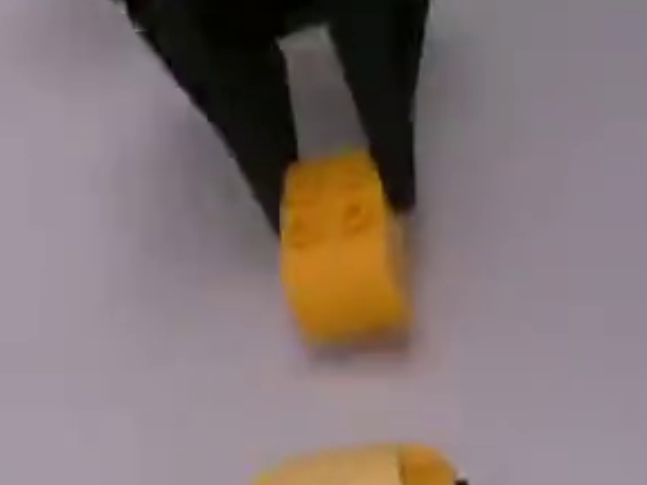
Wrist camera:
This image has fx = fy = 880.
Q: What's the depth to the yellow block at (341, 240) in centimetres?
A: about 24.9 centimetres
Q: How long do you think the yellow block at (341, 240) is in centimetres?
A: about 5.5 centimetres
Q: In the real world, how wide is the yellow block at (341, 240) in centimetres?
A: about 3.4 centimetres
